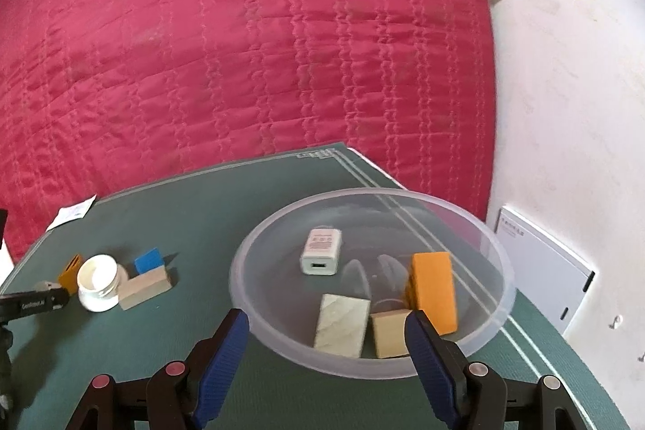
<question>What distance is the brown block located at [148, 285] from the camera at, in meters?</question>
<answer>I'd estimate 0.225 meters.</answer>
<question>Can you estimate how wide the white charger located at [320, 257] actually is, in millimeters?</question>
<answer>Best guess: 30 millimeters.</answer>
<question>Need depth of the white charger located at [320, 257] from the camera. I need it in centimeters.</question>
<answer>23.3 centimeters or so.</answer>
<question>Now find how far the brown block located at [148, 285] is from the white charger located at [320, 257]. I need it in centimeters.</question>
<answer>16.9 centimeters</answer>
